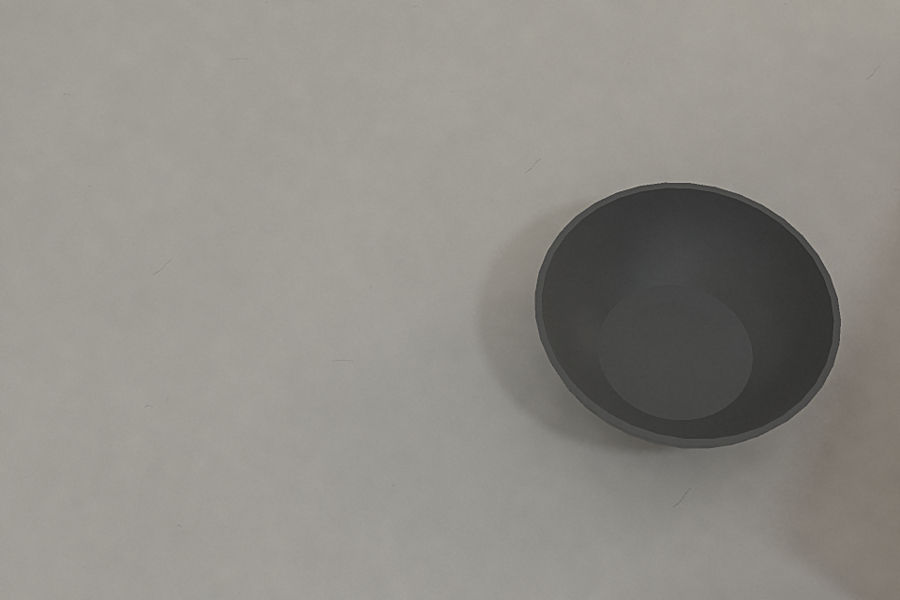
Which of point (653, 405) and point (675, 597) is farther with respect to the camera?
point (653, 405)

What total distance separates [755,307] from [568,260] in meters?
0.088

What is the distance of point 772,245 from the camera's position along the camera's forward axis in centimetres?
66.5

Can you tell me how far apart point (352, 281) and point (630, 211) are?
13.1 centimetres

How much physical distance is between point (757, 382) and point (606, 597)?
11.9 centimetres

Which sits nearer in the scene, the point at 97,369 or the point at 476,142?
the point at 97,369

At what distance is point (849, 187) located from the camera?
0.720 m

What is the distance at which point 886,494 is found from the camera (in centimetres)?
63.9

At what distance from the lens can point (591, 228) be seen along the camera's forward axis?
0.666 meters

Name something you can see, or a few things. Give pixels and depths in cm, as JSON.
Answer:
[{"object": "bowl", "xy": [687, 315], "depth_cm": 67.9}]

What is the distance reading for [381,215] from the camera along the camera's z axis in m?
0.711

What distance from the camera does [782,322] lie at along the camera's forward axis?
663mm

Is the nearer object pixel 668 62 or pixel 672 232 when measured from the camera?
pixel 672 232

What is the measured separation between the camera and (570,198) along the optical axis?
2.349 feet

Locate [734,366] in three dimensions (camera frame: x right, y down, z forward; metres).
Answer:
(0.126, 0.029, 0.665)

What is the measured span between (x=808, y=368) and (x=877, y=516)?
0.223 feet

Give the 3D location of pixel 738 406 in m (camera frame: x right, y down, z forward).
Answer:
(0.125, 0.046, 0.651)

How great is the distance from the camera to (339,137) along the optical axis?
0.734 meters
